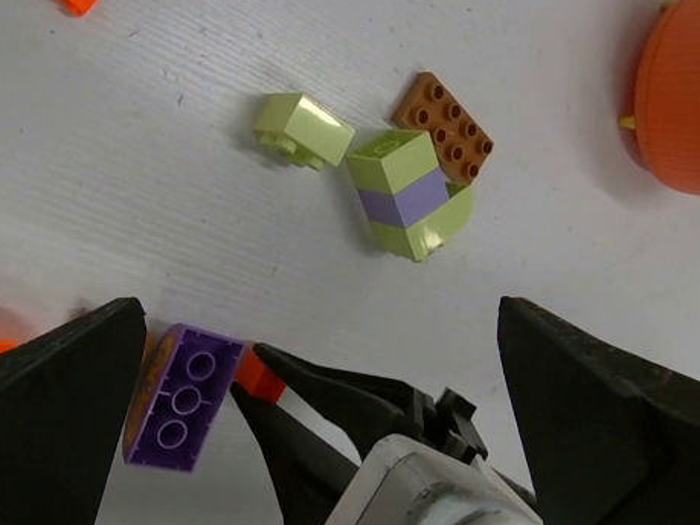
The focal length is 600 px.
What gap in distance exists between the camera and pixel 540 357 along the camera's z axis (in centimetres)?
12.0

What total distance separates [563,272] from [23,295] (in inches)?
13.25

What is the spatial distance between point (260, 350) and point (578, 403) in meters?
0.20

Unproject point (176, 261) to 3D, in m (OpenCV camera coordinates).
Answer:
(-0.078, 0.000, 0.265)

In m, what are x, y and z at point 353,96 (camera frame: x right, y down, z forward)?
(0.001, -0.083, 0.297)

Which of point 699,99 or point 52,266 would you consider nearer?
point 52,266

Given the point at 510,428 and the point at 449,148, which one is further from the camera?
the point at 510,428

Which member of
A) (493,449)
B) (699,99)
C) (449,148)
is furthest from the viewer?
(493,449)

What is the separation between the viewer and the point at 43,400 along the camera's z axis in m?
0.10

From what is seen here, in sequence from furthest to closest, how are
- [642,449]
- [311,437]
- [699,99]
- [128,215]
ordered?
[699,99] → [311,437] → [128,215] → [642,449]

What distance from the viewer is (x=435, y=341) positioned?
36.5 cm

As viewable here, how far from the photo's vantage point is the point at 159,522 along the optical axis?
0.947 ft

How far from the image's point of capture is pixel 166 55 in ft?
0.80

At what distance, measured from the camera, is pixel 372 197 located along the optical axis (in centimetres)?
30.2

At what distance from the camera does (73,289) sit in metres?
0.24

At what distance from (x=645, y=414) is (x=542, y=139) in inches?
12.87

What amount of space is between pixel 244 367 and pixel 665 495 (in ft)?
0.76

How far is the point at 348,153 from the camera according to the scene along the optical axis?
0.991 ft

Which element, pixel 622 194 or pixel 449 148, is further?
pixel 622 194

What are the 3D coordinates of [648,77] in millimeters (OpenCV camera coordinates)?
(197, -122, 390)

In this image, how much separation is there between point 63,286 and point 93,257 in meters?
0.02

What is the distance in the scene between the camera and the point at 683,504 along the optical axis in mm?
71

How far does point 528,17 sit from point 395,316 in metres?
0.19
